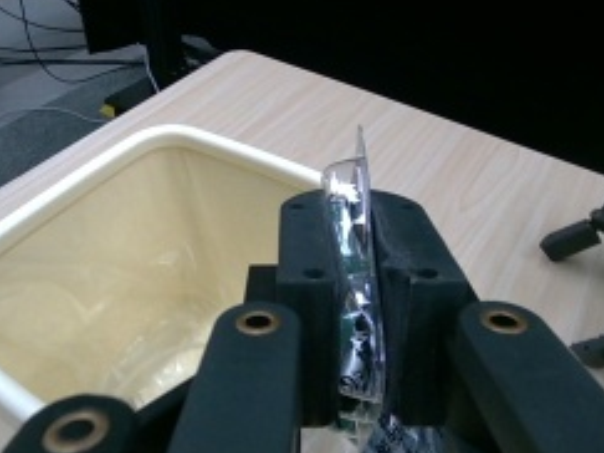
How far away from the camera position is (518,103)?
1082mm

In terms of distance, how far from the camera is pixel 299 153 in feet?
1.716

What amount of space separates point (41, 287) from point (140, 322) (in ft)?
0.295

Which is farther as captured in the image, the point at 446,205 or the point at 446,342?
the point at 446,205

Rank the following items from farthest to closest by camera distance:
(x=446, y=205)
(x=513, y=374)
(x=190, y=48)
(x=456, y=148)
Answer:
(x=190, y=48), (x=456, y=148), (x=446, y=205), (x=513, y=374)

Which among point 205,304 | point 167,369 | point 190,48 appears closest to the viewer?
point 167,369

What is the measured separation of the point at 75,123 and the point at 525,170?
148.1 cm

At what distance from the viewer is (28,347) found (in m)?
0.275

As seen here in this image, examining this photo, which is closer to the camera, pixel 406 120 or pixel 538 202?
pixel 538 202

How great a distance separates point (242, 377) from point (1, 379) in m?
0.158

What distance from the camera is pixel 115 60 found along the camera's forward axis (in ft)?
6.326

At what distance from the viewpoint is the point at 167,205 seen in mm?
322

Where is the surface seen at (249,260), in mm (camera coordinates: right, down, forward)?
(-32, 20, 334)

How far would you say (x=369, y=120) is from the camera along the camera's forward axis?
22.43 inches

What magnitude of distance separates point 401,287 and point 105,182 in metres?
0.232

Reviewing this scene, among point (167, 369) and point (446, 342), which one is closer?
point (446, 342)

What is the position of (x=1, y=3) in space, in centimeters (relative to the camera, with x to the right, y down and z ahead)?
(-122.1, -90.4, 214.5)

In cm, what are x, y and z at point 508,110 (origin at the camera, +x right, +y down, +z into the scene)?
(42.8, -24.0, 110.4)

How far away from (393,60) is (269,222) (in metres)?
1.010

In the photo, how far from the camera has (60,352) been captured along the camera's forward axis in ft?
0.976

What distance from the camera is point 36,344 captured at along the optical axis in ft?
0.917

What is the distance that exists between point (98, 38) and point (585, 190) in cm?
157.0

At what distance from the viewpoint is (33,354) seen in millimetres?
280
